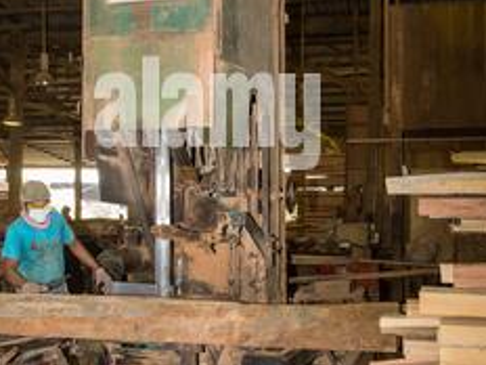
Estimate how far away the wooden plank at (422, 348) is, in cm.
350.0
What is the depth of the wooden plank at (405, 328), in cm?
350.6
